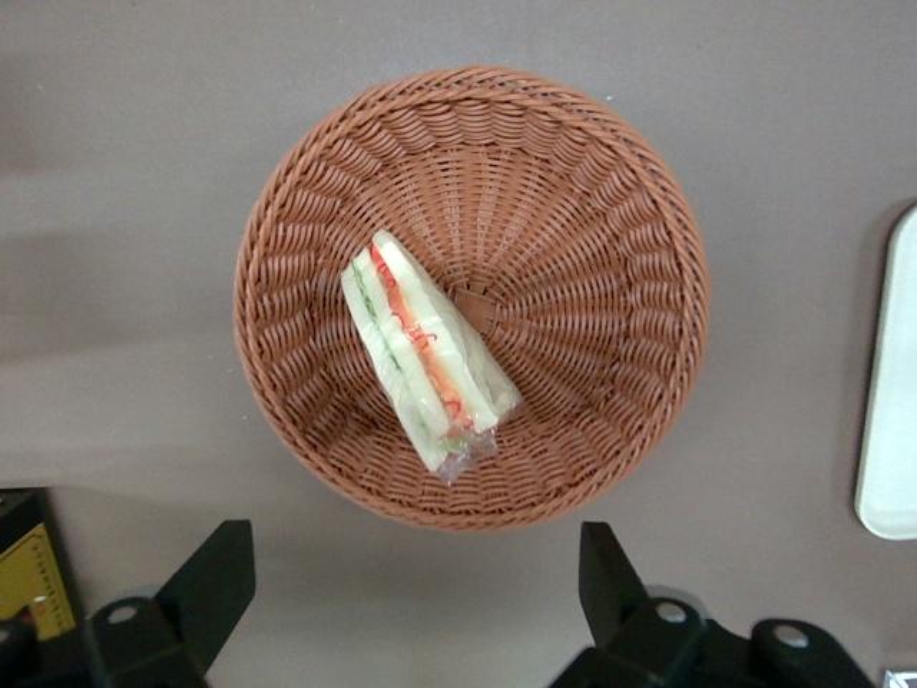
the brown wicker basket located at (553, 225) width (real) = 11.2 inches
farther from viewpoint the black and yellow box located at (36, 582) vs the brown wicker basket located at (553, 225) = the black and yellow box
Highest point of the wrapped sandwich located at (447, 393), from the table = 5.1 inches
